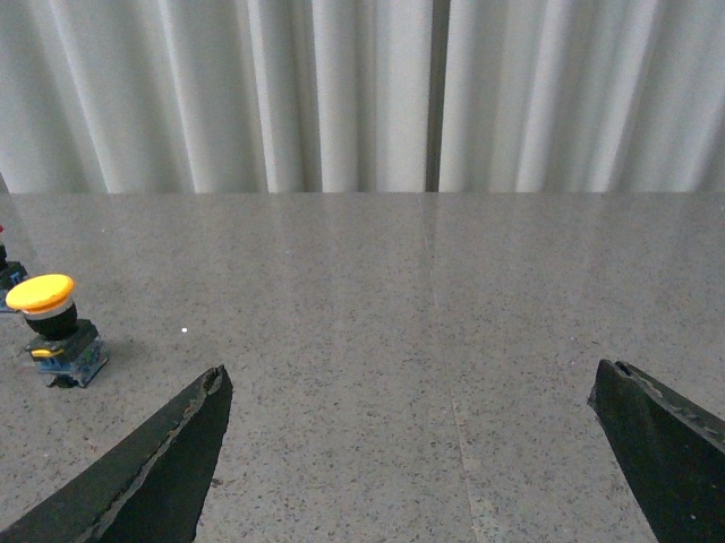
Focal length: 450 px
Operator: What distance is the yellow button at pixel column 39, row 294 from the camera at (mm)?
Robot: About 291 millimetres
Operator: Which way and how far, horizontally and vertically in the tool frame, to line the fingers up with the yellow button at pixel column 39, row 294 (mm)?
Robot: Left: 219 millimetres, then down: 86 millimetres
